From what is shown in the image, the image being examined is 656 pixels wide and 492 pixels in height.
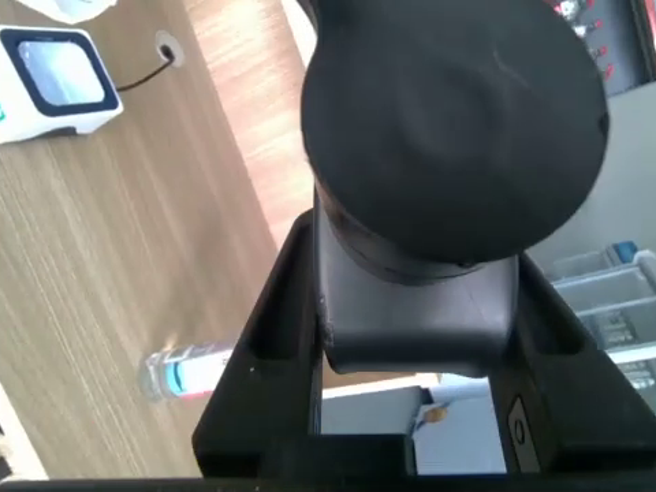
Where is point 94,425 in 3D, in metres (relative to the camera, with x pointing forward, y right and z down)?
(0.462, -0.237, 0.183)

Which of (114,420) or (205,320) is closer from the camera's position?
(114,420)

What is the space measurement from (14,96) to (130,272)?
21.4 cm

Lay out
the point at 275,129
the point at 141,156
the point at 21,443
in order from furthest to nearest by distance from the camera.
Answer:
the point at 275,129
the point at 141,156
the point at 21,443

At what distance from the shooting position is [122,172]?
22.25 inches

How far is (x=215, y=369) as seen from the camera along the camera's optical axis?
45.1 cm

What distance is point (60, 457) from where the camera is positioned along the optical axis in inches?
16.90

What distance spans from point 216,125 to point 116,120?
191 mm

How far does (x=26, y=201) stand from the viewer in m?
0.46

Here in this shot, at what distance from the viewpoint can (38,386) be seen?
16.83 inches

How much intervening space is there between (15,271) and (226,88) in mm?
453

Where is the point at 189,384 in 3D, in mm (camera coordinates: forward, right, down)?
(469, -144, 145)

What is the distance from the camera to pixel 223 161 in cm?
73.4

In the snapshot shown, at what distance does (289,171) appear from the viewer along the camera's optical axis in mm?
743

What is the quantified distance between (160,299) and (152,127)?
0.796 feet

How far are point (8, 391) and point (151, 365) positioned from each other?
131 mm

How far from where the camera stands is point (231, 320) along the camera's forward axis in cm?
65.9

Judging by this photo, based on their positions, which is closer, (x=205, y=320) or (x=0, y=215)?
(x=0, y=215)

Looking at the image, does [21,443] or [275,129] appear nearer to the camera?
[21,443]

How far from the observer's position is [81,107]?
0.47m

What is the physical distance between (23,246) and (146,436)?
241mm

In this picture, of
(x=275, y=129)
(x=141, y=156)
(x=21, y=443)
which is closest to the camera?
(x=21, y=443)

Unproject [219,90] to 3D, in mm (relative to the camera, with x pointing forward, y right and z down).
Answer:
(762, -185, -265)
